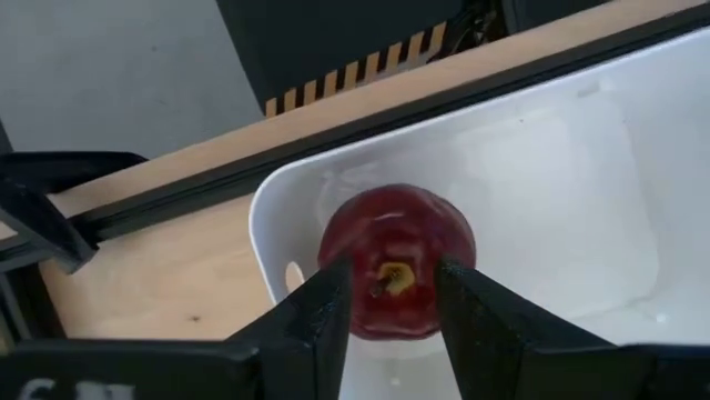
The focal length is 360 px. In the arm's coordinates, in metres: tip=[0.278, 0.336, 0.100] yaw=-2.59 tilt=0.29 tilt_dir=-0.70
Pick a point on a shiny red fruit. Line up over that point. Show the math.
Shiny red fruit: pixel (398, 261)
Where the gripper would land: (391, 250)
Gap right in the picture ≈ 0.002 m
Gap up in the picture ≈ -0.004 m
Picture right, in the arm's axes = (cos(yaw), sin(yaw)) = (cos(-2.59), sin(-2.59)) = (-0.852, -0.524)
Picture up, in the arm's axes = (-sin(yaw), cos(yaw)) = (0.524, -0.852)
Move = gap right * picture right + gap up * picture up = 0.002 * (-0.852, -0.524) + (-0.004) * (0.524, -0.852) = (-0.004, 0.002) m
New position = tip + move = (0.278, 0.336) + (-0.004, 0.002) = (0.274, 0.338) m
Length of the move = sqrt((-0.004)^2 + 0.002^2) = 0.004 m
Lined up to begin with (within 0.02 m)? 0.004 < 0.02, so yes
